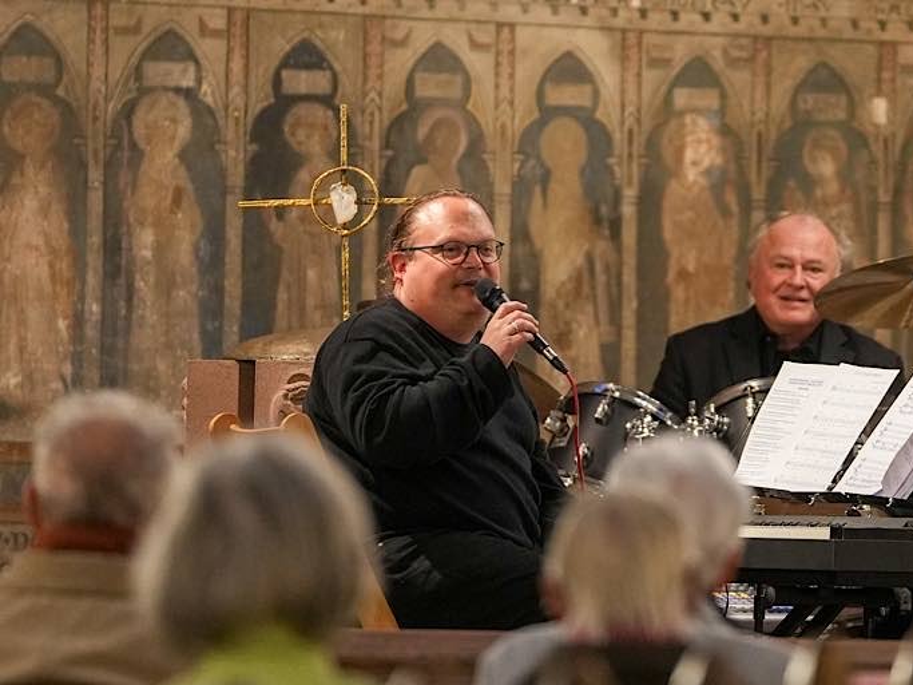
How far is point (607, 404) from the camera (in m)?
13.441
